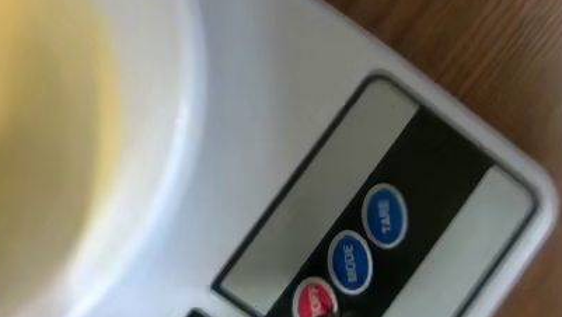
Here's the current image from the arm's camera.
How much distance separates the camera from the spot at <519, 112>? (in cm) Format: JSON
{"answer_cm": 12.5}

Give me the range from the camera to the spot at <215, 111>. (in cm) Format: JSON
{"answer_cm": 11.5}

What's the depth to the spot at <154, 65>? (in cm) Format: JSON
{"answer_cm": 10.4}

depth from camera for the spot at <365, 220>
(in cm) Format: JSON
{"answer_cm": 11.0}

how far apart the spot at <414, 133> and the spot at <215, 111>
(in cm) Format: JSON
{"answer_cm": 4.9}

